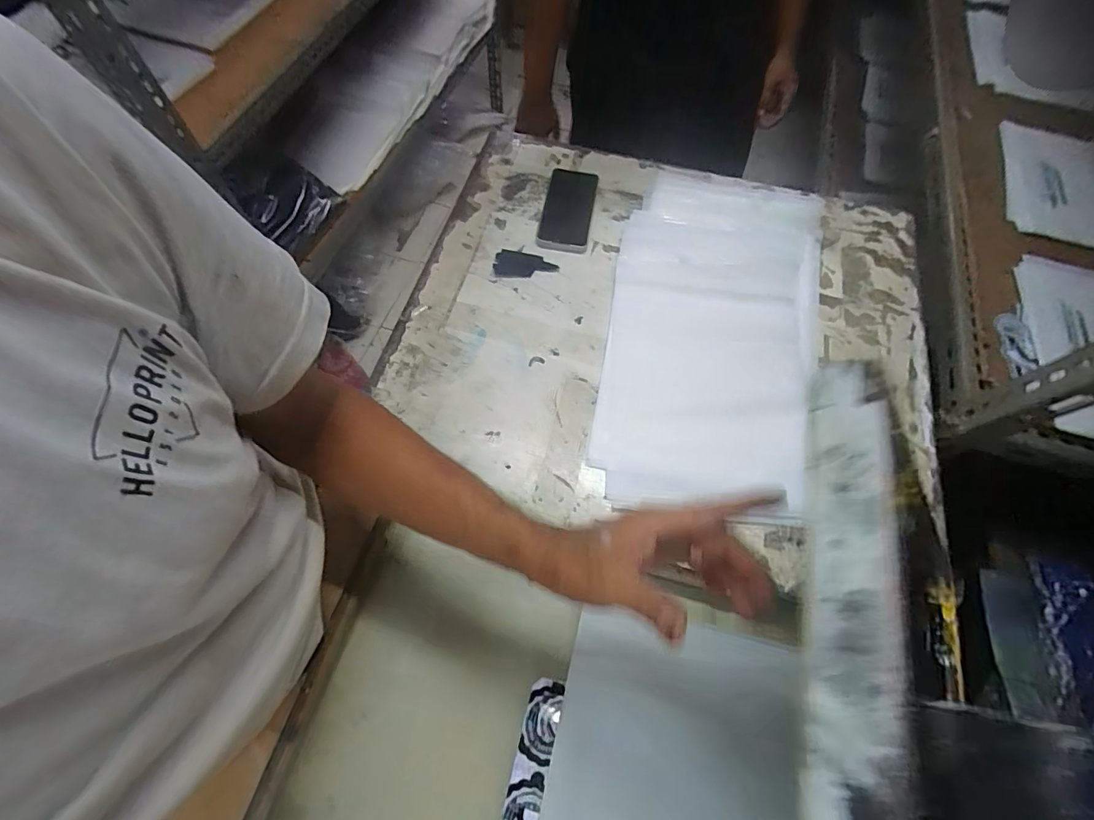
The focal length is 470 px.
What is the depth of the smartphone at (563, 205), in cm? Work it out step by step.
Opposite edges: (574, 170), (559, 250)
Actual size across the view ≈ 12.7 cm
Apparent size = √((574 − 559)² + (250 − 170)²) = 81 px
Distance = focal length × actual size / apparent size = 470 × 12.7 / 81 = 73.7 cm
